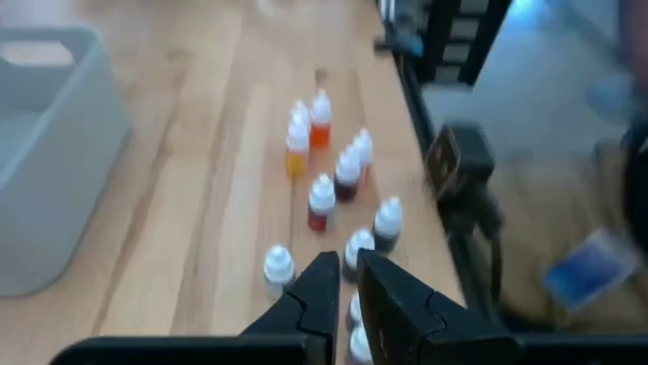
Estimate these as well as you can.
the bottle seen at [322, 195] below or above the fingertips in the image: above
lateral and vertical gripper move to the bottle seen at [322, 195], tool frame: 0.3 centimeters to the left, 2.2 centimeters down
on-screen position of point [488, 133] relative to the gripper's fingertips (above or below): above
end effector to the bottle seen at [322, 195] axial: 12.2 centimeters
